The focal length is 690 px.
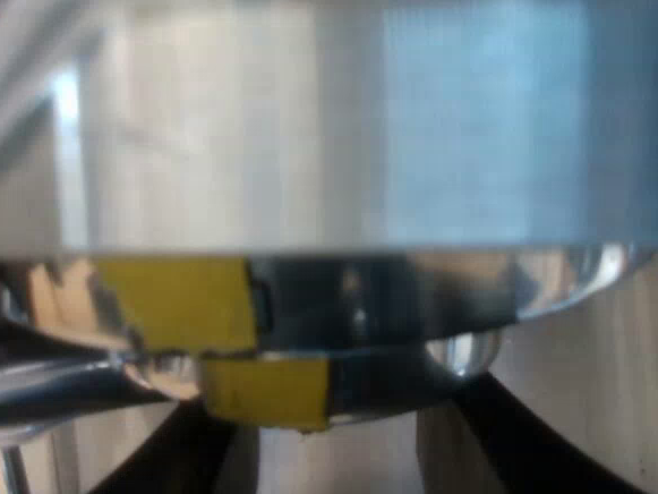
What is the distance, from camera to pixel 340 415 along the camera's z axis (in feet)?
0.263

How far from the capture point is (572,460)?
75 mm

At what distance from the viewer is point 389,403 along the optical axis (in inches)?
3.26

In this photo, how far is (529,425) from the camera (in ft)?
0.268

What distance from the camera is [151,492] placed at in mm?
73

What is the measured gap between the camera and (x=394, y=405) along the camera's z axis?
0.083 metres

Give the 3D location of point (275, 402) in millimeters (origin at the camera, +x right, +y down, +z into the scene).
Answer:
(-6, 18, 80)

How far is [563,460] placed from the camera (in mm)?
75

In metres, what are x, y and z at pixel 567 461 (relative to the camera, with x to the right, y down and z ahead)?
(0.026, 0.023, 0.074)

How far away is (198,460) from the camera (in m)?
0.081

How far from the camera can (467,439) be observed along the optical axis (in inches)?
3.32
